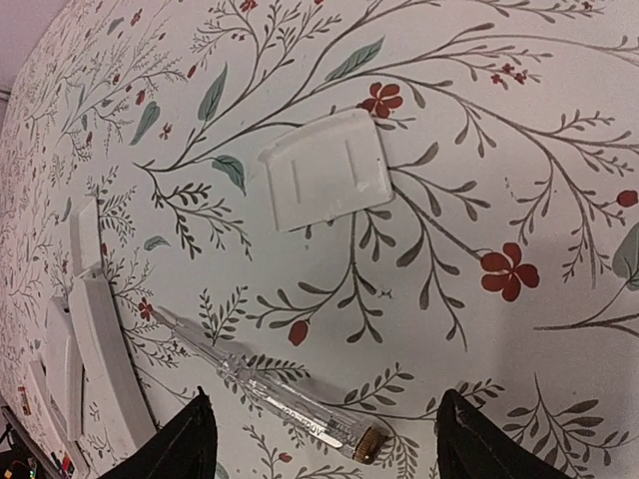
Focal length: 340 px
Of pixel (462, 450) and pixel (275, 418), the one farther from the camera is pixel (275, 418).
Measured in 3D, the distance from pixel (59, 259) to pixel (462, 450) is 32.1 centimetres.
Pixel (59, 259) has a depth from the camera of 24.2 centimetres.
Between pixel (389, 335) and pixel (52, 290), the one lying at greater depth is pixel (52, 290).
Pixel (275, 418) lies at a distance from pixel (341, 362) of about 4.4 centimetres.
Comparing pixel (341, 362) with pixel (78, 158), the nearer to the camera is pixel (341, 362).
